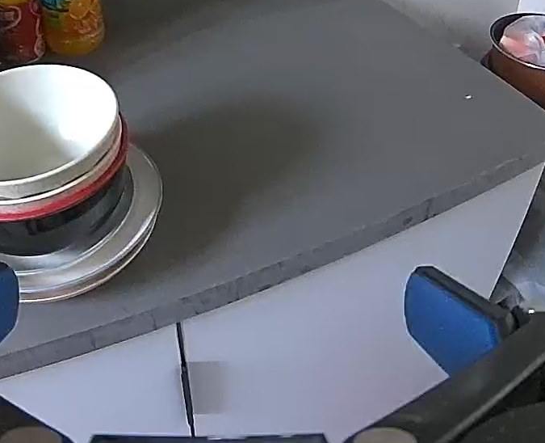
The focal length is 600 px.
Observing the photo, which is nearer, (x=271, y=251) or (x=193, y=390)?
(x=271, y=251)

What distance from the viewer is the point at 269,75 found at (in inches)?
28.43

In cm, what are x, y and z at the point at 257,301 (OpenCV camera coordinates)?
(-1.3, 7.4, 54.7)

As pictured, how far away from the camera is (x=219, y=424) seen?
68.4 centimetres

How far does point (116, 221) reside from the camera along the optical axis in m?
0.46

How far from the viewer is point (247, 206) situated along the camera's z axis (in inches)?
21.98

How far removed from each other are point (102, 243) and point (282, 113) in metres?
0.29

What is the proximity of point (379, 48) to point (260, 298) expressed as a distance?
410mm

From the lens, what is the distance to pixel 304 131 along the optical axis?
0.64m

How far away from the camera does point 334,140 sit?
24.91 inches

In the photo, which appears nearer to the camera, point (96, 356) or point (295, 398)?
point (96, 356)

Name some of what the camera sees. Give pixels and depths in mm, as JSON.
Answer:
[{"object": "red-rimmed bowl", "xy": [39, 213], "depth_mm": 395}, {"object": "plates", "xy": [111, 238], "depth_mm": 459}, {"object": "white bowl", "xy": [23, 128], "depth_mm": 485}]

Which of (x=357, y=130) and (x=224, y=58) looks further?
(x=224, y=58)

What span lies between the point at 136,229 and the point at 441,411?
0.42m

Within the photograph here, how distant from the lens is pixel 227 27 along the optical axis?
31.89 inches

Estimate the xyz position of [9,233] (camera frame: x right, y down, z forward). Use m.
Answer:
(-0.194, 0.013, 0.416)

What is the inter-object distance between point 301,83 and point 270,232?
25.0 centimetres

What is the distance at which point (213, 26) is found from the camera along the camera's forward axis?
80.9 centimetres
